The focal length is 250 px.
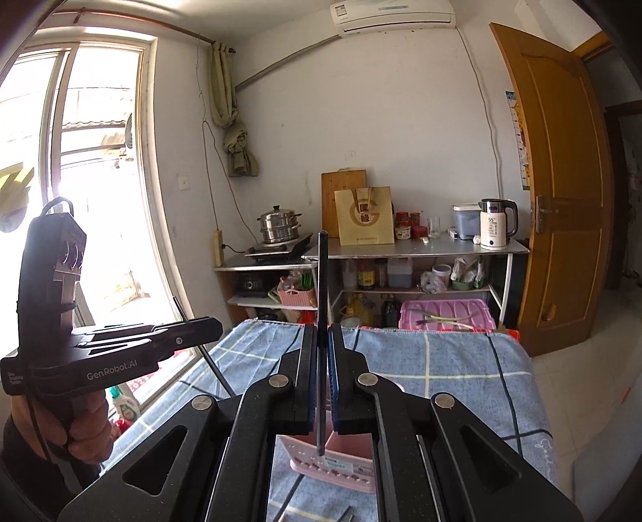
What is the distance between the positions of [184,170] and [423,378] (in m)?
1.570

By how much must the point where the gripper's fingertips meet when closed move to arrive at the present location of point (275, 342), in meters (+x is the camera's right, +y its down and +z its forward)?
(-0.115, 0.155, 0.497)

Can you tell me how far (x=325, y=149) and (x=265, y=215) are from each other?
0.610m

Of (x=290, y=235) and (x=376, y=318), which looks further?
(x=376, y=318)

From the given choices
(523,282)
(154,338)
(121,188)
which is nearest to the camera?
(154,338)

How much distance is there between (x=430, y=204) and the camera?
4.628ft

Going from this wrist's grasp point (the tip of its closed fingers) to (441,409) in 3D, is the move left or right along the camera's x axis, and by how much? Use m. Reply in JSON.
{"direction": "right", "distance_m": 0.035}

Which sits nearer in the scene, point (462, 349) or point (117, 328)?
point (117, 328)

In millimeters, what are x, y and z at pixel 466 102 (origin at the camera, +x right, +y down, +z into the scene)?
(929, -1057, 1087)

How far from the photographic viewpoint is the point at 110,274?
9.311 ft

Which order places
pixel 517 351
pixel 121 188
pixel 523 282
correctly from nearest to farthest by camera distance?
1. pixel 517 351
2. pixel 523 282
3. pixel 121 188

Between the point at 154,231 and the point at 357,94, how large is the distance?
1535 millimetres

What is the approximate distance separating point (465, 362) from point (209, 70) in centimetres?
216.3

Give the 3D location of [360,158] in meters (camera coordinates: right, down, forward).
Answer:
(0.268, -0.720, 1.478)

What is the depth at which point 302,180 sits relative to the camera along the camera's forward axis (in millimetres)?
1657

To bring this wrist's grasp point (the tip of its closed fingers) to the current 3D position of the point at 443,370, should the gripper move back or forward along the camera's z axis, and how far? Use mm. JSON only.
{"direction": "forward", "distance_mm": 298}

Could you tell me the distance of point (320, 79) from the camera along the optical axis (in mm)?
1349

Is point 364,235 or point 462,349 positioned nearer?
point 462,349

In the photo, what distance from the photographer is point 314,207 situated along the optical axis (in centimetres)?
169.3

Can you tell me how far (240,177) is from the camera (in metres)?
1.737

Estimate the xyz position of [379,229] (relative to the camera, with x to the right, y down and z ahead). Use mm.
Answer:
(336, -221, 1335)

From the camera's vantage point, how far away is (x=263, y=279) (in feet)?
5.258

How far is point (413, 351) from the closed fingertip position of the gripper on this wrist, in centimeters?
44.7

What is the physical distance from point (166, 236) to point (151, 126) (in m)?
0.686

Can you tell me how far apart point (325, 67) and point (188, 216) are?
1.380m

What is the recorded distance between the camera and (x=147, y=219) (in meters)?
1.183

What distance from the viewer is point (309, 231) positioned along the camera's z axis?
1725 mm
